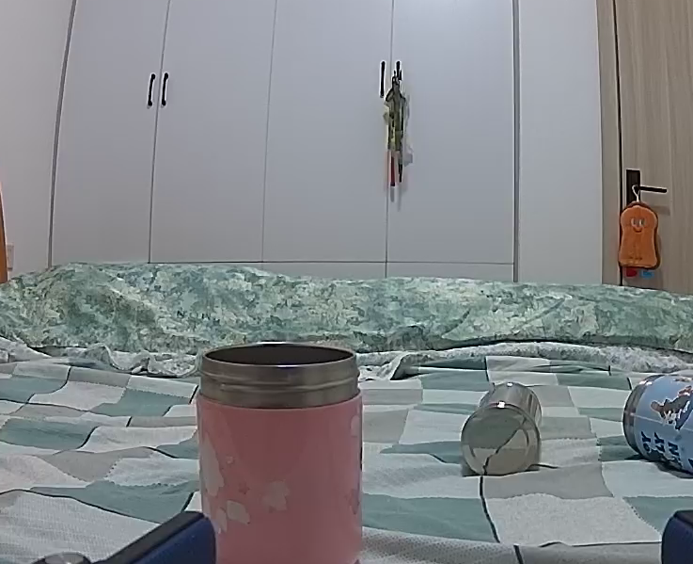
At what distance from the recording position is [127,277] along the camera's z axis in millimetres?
1389

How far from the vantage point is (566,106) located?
2.306 m

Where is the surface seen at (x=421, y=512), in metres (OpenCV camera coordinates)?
(0.046, 0.146, 0.428)

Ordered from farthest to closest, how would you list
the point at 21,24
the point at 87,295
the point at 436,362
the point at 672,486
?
the point at 21,24 > the point at 87,295 > the point at 436,362 > the point at 672,486

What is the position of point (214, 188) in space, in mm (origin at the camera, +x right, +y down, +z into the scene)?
(-471, -332, 2458)

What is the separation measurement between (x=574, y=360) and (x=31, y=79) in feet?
7.145

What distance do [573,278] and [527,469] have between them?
1.859 metres

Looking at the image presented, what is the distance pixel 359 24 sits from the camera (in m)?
2.406

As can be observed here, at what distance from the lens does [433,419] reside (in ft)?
2.402

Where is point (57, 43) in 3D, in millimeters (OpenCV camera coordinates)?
(-1156, -944, 2500)

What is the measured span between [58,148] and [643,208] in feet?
7.099

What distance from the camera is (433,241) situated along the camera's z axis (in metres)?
2.350

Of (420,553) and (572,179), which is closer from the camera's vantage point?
(420,553)

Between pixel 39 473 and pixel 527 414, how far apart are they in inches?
15.29

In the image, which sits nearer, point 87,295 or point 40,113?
point 87,295

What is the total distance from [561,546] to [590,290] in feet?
3.058

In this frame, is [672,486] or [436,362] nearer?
[672,486]

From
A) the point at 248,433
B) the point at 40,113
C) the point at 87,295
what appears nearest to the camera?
the point at 248,433

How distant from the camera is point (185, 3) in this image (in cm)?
249.7

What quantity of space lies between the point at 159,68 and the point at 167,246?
67.4 cm

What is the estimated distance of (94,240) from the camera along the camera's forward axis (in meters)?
2.518

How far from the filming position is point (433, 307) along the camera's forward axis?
120.2 centimetres

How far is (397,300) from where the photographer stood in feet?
4.089
